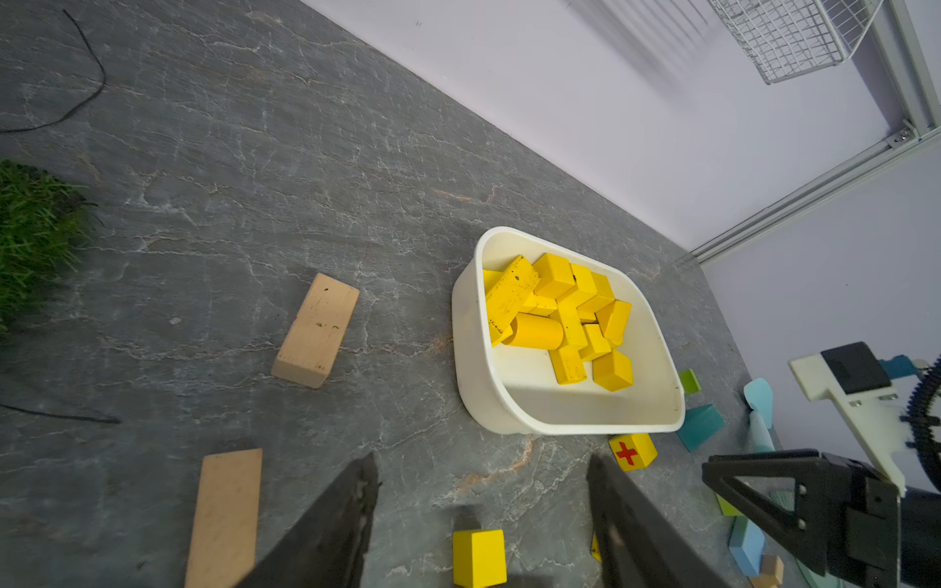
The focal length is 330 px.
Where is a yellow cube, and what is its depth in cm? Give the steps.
Pixel: (478, 546)
Endpoints: (453, 560), (505, 558)
Span in pixels = √((505 − 453)² + (560 − 558)²) = 52 px
Physical span ≈ 3.3 cm
Depth = focal length × physical span / span in pixels = 330 × 3.3 / 52 = 20.9 cm
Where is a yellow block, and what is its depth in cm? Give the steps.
Pixel: (612, 366)
Endpoints: (593, 377), (631, 364)
Span in pixels = √((631 − 593)² + (377 − 364)²) = 40 px
Physical span ≈ 4.2 cm
Depth = focal length × physical span / span in pixels = 330 × 4.2 / 40 = 34.6 cm
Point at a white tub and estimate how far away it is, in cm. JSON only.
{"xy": [517, 409], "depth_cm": 21.0}
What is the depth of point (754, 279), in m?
0.73
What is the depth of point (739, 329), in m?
0.71
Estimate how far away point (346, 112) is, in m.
0.34
